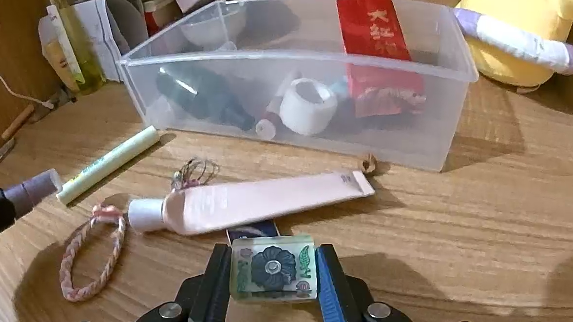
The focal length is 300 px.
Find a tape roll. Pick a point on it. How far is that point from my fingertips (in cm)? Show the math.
Where the fingertips would meet: pixel (274, 262), depth ≈ 12.9 cm
Tape roll: pixel (307, 110), depth ≈ 18.6 cm
Forward = object depth - fingertip depth = 18.6 - 12.9 = 5.7 cm
Right of the fingertips ≈ 2.1 cm
Down from the fingertips ≈ -8.0 cm
Total distance = sqrt(forward^2 + right^2 + down^2) = sqrt(5.7^2 + 2.1^2 + (-8.0)^2) = 10.0 cm
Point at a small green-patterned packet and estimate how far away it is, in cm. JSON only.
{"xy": [272, 268], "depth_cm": 11.1}
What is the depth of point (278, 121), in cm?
20.4
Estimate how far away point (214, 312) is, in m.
0.077
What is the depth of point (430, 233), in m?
0.148
